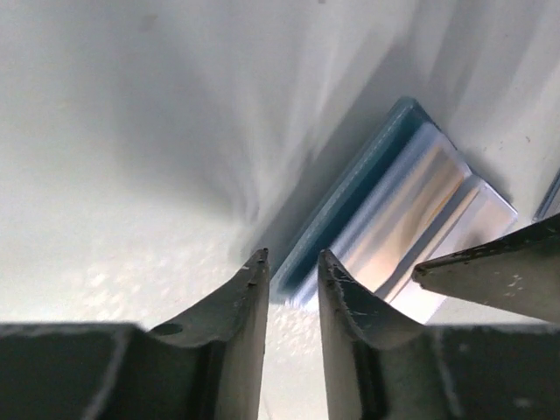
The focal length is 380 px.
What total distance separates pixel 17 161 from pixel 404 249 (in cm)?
17.0

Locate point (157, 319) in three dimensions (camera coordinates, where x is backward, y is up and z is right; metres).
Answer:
(-0.163, -0.047, -0.052)

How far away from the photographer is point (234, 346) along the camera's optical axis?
0.235 feet

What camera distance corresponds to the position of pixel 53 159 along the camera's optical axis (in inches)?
4.44

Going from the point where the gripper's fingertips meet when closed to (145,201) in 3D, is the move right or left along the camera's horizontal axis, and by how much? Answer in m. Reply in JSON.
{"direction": "left", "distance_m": 0.052}

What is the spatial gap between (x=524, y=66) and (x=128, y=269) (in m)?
0.204

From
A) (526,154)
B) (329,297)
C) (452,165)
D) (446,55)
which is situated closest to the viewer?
(329,297)

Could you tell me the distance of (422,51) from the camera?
14.8 centimetres

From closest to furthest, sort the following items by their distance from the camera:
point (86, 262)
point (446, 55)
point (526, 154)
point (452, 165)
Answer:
point (86, 262) → point (446, 55) → point (452, 165) → point (526, 154)

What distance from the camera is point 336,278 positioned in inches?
4.32

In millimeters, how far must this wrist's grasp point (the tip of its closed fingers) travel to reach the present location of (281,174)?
34

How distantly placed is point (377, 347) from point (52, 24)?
10.7 cm

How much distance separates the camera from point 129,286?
0.485ft

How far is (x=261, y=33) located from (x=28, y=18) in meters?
0.061

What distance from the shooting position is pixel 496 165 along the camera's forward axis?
21.3 cm

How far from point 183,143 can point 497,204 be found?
0.194m

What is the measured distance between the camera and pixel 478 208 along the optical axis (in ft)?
0.704

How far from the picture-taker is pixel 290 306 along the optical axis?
19.5cm

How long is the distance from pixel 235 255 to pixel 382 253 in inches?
2.99

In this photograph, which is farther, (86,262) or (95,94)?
(86,262)

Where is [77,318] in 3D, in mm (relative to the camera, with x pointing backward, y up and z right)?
(-145, -41, -77)

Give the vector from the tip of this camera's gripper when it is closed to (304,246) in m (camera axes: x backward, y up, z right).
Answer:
(-0.020, 0.003, 0.006)

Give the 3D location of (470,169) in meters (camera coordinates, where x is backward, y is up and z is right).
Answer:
(-0.198, 0.022, 0.103)

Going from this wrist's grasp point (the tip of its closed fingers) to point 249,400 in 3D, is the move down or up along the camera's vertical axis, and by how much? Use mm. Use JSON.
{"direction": "down", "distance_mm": 28}

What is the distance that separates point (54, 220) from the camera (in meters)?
0.122

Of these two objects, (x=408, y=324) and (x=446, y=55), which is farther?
(x=446, y=55)

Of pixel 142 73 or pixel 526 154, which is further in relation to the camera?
pixel 526 154
